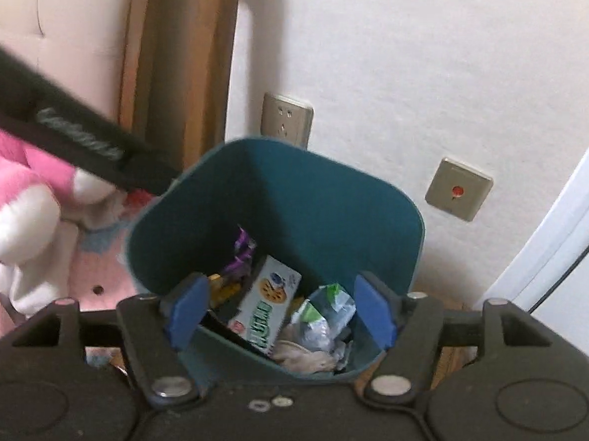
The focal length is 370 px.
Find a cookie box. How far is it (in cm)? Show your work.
Position in the image: (267, 305)
Opposite edges: (245, 292), (287, 315)
Size in pixels = √((287 − 245)² + (315 − 292)²) = 48 px
True size ≈ 5.7 cm
Distance from the camera = focal length × true size / size in pixels = 370 × 5.7 / 48 = 43.9 cm
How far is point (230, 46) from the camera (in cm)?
46.4
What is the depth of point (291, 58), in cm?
51.4
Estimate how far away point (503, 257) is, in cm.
53.9
